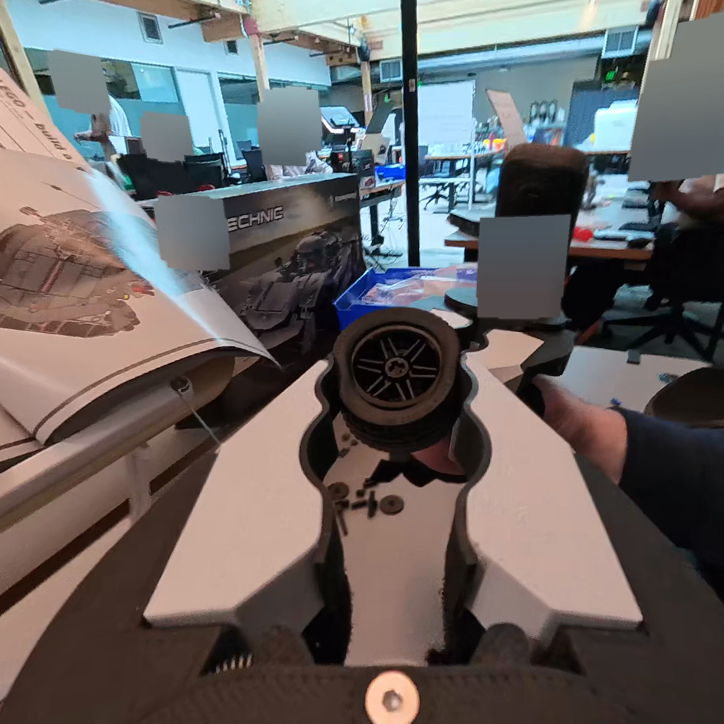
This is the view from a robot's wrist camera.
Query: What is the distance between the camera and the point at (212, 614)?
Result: 6.0 cm
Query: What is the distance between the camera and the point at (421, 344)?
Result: 13.4 cm
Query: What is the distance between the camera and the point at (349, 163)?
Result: 316.2 cm
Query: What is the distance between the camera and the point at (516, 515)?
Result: 7.3 cm
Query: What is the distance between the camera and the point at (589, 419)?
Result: 26.5 cm
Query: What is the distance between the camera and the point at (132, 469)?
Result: 32.3 cm
